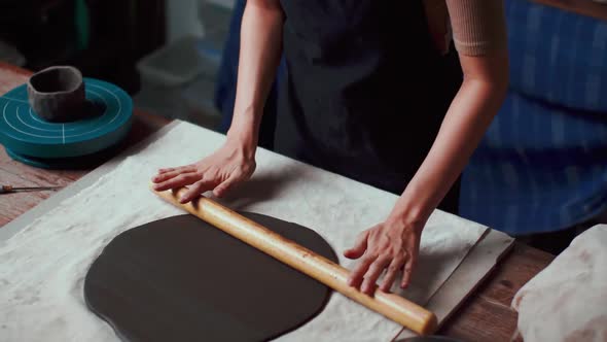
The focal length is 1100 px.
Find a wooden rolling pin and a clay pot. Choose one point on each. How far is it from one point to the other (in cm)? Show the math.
Wooden rolling pin: at (305, 262), depth ≈ 149.9 cm
Clay pot: at (58, 94), depth ≈ 170.1 cm
Offset in the image plane ≈ 45.4 cm
Depth offset = 170.1 − 149.9 = 20.2 cm
Total distance = √(offset in the image plane² + depth offset²) = √(45.4² + 20.2²) = 49.7 cm
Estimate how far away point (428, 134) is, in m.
1.859
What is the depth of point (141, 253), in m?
1.534
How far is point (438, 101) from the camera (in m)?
1.832
